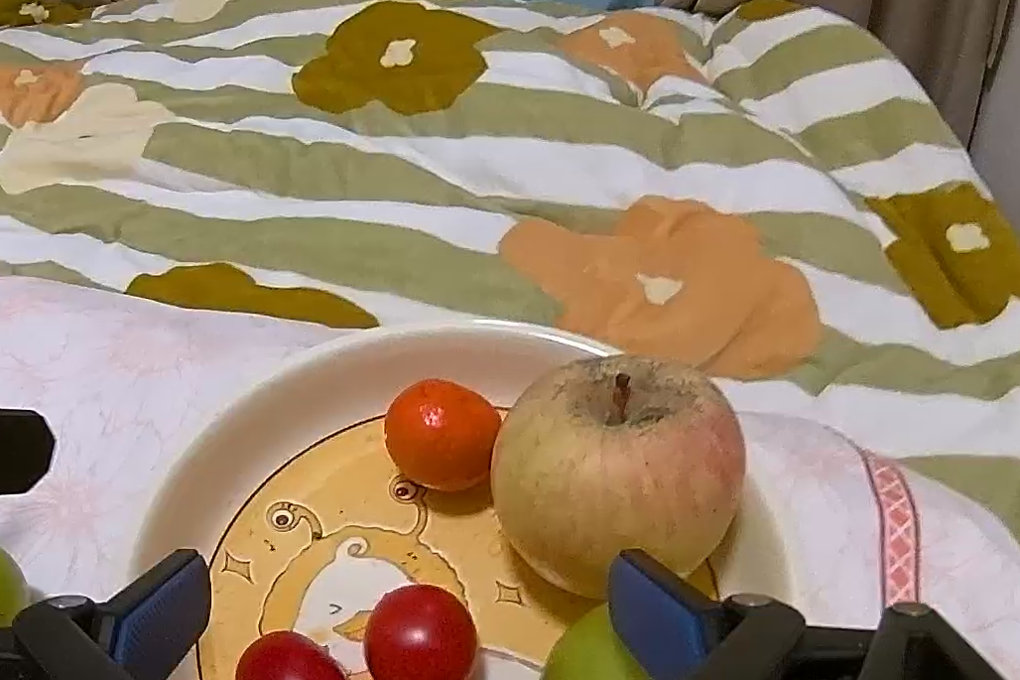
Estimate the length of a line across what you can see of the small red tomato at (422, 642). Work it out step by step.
True span ≈ 3.0 cm
Opposite edges: (364, 642), (477, 642)
Span in the image = 477 - 364 = 113 px
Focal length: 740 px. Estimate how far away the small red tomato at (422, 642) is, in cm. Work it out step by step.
Distance = focal length * true span / span in the image = 740 * 3.0 / 113 = 19.6 cm
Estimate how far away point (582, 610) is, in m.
0.213
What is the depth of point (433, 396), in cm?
23.3
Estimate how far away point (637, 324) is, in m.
0.559
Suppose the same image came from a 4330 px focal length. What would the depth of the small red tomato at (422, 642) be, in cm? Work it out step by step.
Distance = focal length * true span / span in the image = 4330 * 3.0 / 113 = 115.0 cm
